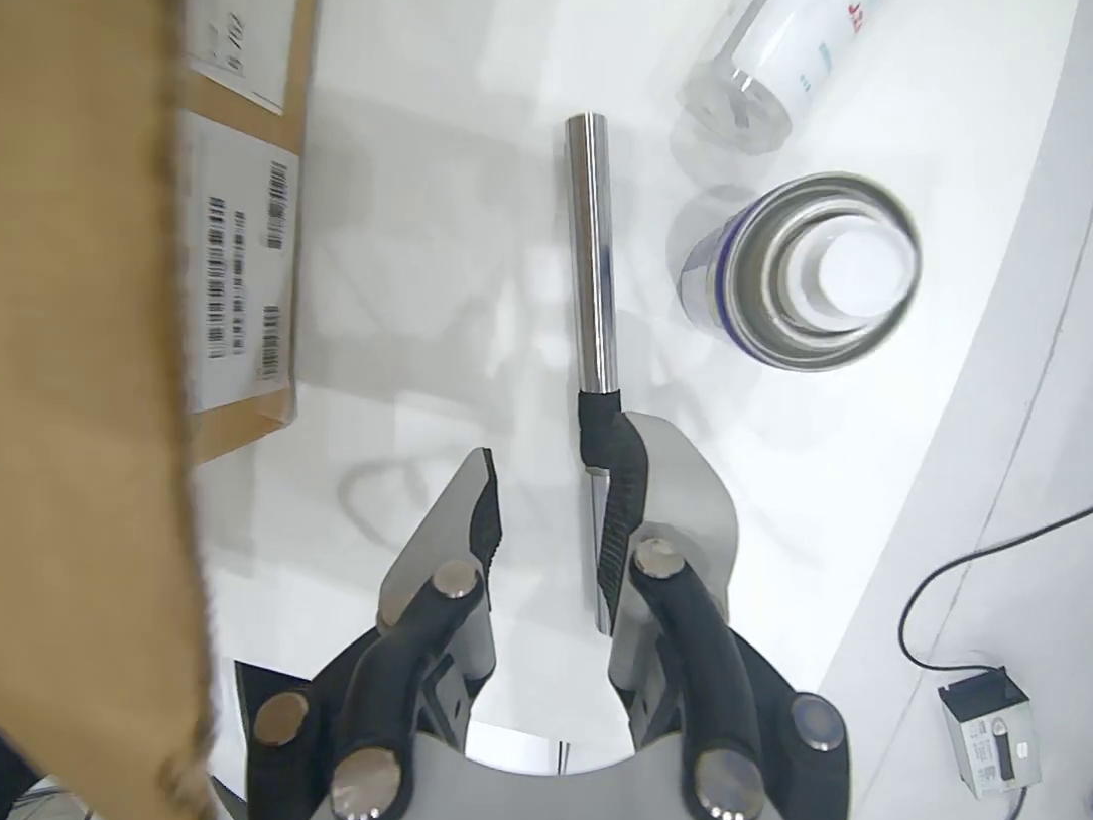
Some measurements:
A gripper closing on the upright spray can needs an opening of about 0.045 m.
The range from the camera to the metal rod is 0.195 m.
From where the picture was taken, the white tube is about 0.132 m away.
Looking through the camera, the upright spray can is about 0.098 m away.
